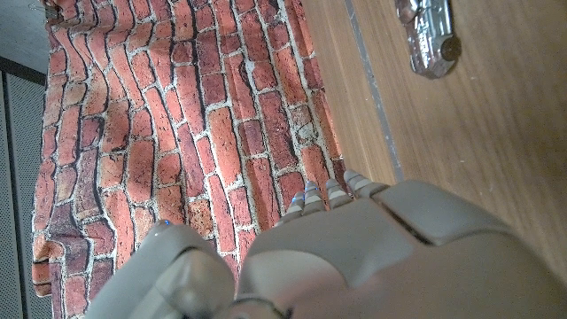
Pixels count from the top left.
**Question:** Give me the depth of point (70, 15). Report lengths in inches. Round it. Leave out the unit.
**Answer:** 28

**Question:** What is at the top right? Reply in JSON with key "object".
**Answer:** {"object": "shiny silver item, possibly a toy car"}

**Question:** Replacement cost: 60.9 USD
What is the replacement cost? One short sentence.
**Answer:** The replacement cost is 60.9 USD.

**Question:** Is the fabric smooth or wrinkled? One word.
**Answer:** Wrinkled

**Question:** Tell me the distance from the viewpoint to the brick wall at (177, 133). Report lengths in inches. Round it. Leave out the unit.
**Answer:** 22

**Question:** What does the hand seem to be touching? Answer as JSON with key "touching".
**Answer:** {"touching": "brick-patterned cloth"}

